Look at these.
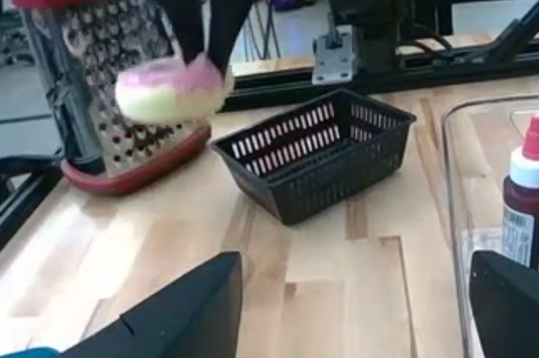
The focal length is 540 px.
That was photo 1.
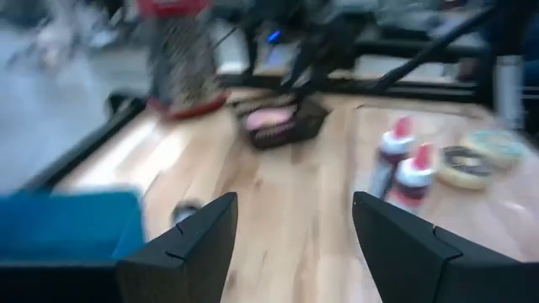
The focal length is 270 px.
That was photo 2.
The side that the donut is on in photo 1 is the left.
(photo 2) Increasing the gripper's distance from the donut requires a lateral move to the left.
